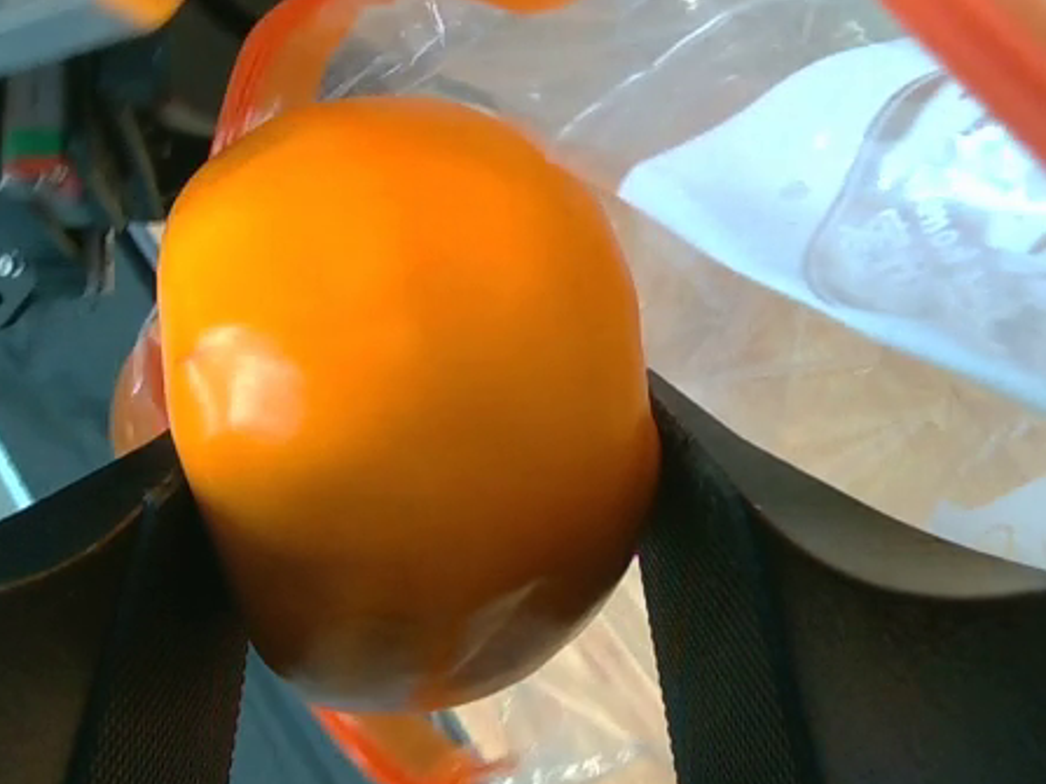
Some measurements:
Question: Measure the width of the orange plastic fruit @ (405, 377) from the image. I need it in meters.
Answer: 0.054

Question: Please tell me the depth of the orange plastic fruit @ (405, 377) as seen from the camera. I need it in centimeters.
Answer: 9.5

